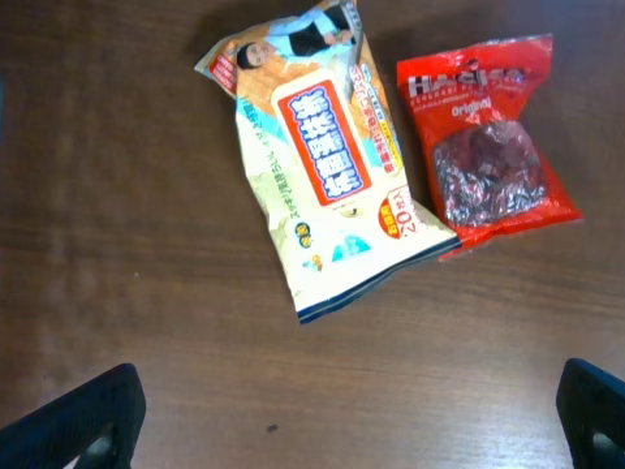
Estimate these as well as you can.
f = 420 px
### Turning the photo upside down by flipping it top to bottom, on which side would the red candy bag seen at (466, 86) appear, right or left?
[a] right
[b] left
a

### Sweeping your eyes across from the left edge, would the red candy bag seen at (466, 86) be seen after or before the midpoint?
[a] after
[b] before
a

